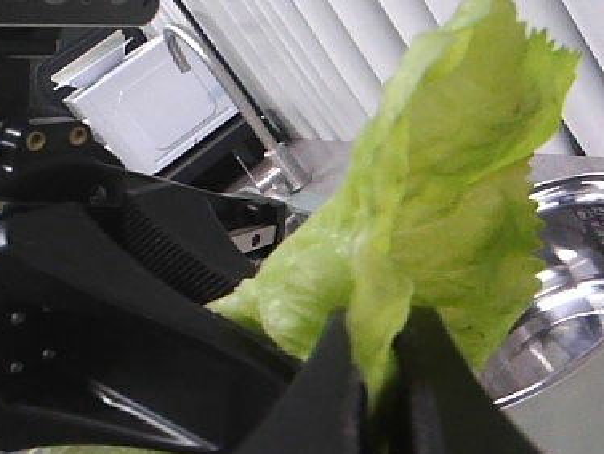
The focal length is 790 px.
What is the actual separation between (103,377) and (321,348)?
9.9 cm

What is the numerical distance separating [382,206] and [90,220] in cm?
9.9

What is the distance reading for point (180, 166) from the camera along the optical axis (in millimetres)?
1801

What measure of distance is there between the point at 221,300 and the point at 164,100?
1.671 metres

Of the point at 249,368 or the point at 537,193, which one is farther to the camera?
the point at 537,193

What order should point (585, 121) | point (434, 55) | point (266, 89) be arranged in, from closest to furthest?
point (434, 55), point (585, 121), point (266, 89)

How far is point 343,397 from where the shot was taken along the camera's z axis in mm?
90

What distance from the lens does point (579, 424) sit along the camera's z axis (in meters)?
0.432

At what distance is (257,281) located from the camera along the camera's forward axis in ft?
0.515

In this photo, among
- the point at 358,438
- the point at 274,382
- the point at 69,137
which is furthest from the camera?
the point at 69,137

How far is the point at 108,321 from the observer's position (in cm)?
18.0

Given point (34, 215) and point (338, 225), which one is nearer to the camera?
point (338, 225)

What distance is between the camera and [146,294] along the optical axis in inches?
6.94

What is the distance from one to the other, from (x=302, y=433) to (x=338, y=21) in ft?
4.089

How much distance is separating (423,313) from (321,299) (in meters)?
0.028

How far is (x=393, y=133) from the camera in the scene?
0.115 metres

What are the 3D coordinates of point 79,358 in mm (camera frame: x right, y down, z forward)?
(-50, 30, 191)

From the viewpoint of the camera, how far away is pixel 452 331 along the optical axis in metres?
0.133

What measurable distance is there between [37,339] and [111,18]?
9.4cm

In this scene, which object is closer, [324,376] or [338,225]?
[324,376]

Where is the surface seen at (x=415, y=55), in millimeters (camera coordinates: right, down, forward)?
(17, -26, 118)

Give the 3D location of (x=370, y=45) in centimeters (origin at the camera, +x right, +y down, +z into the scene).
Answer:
(10.5, -28.1, 120.9)

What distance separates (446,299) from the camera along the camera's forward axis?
0.428ft
